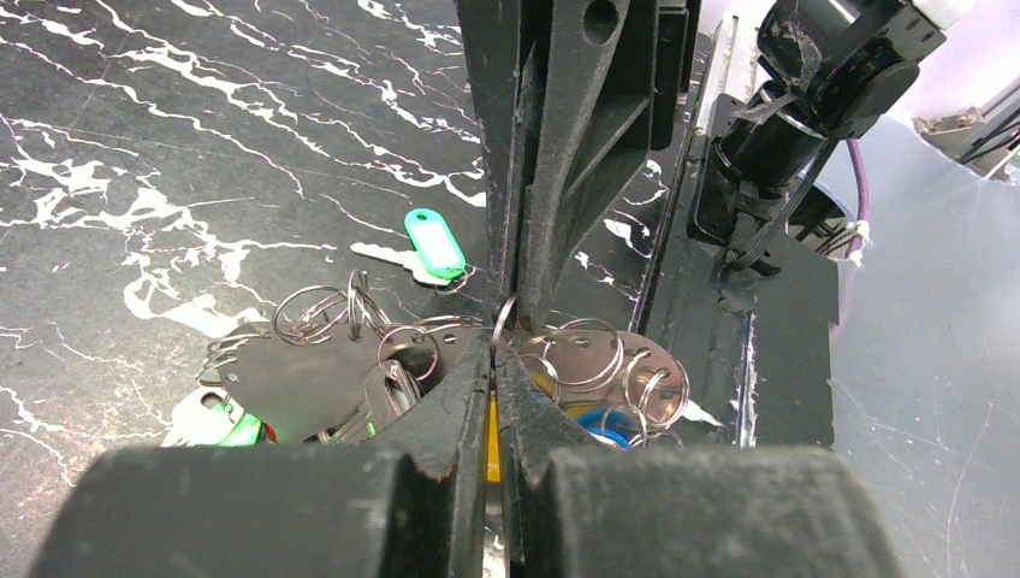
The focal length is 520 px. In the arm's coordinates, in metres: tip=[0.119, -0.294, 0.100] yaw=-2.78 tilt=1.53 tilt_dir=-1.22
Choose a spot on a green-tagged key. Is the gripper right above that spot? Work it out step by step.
Green-tagged key: at (437, 247)
Spot straight below the gripper: (492, 355)
Offset right in the picture ≈ -0.008 m
Offset up in the picture ≈ 0.111 m
Picture right, in the arm's axes = (cos(yaw), sin(yaw)) = (cos(-2.78), sin(-2.78)) = (-0.935, -0.354)
Picture up, in the arm's axes = (-sin(yaw), cos(yaw)) = (0.354, -0.935)
Move = offset right × picture right + offset up × picture up = -0.008 × (-0.935, -0.354) + 0.111 × (0.354, -0.935) = (0.047, -0.101) m
Target = tip + move = (0.119, -0.294) + (0.047, -0.101) = (0.166, -0.395) m
Distance to move = √(0.047² + (-0.101)²) = 0.111 m
Lined up (within 0.02 m)? 0.111 ≥ 0.02, so no
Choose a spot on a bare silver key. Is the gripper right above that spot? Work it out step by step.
Bare silver key: at (402, 258)
Spot straight below the gripper: (492, 355)
Offset right in the picture ≈ -0.025 m
Offset up in the picture ≈ 0.103 m
Picture right, in the arm's axes = (cos(yaw), sin(yaw)) = (cos(-2.78), sin(-2.78)) = (-0.935, -0.354)
Picture up, in the arm's axes = (-sin(yaw), cos(yaw)) = (0.354, -0.935)
Move = offset right × picture right + offset up × picture up = -0.025 × (-0.935, -0.354) + 0.103 × (0.354, -0.935) = (0.060, -0.087) m
Target = tip + move = (0.119, -0.294) + (0.060, -0.087) = (0.179, -0.381) m
Distance to move = √(0.060² + (-0.087)²) = 0.106 m
Lined up (within 0.02 m)? 0.106 ≥ 0.02, so no
